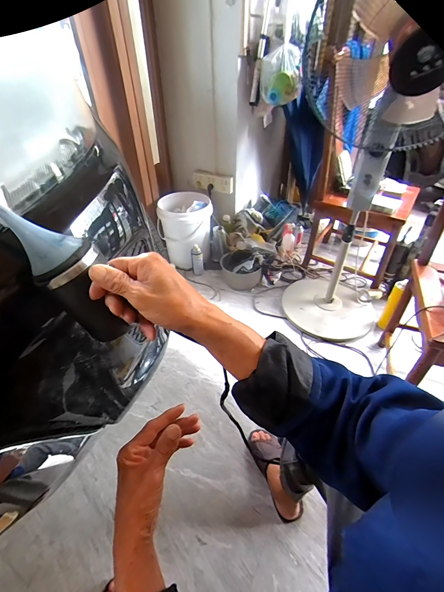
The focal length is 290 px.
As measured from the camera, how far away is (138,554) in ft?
1.06

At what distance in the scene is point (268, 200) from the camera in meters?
1.74

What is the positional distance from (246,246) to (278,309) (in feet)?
1.37

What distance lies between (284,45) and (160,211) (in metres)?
0.89

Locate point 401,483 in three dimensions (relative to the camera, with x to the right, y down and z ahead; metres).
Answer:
(0.182, 0.191, 0.290)

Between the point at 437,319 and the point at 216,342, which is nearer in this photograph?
the point at 216,342

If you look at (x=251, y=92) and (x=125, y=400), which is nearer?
(x=125, y=400)

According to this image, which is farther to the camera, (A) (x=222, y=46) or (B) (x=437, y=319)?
(A) (x=222, y=46)

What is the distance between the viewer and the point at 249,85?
1.26 m

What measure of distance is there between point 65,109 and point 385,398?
1.964ft

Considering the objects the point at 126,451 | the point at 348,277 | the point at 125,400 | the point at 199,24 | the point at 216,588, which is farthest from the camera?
the point at 348,277

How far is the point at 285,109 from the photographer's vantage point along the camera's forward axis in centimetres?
145.6

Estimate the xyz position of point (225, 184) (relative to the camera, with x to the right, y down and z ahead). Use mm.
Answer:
(19, -603, 1544)

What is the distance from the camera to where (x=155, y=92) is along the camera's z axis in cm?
136.1

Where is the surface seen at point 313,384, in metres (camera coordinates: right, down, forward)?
(0.105, 0.102, 0.328)

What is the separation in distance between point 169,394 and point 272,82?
4.477 ft

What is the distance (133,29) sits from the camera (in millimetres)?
1165

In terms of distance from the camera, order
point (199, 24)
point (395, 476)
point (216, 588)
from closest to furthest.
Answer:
point (395, 476) < point (216, 588) < point (199, 24)

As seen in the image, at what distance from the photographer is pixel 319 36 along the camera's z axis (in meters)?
1.21

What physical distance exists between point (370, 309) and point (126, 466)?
51.67 inches

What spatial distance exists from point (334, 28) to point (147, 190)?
115.3cm

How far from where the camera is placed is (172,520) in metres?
0.79

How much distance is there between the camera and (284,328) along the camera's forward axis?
51.20 inches
